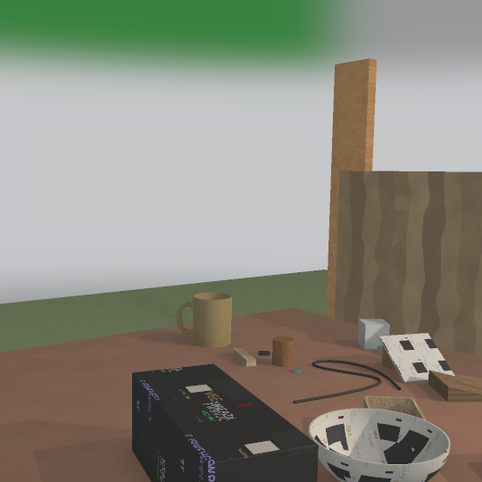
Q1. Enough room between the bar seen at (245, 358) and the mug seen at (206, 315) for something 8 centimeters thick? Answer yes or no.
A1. No

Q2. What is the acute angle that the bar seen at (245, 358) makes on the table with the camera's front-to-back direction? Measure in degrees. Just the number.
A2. 18

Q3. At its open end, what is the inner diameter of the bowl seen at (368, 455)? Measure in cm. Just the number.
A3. 15

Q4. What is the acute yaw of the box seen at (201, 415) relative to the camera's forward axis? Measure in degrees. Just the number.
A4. 24

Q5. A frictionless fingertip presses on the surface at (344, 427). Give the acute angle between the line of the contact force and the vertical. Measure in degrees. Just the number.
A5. 61

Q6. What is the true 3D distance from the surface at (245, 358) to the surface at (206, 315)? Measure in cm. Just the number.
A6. 14

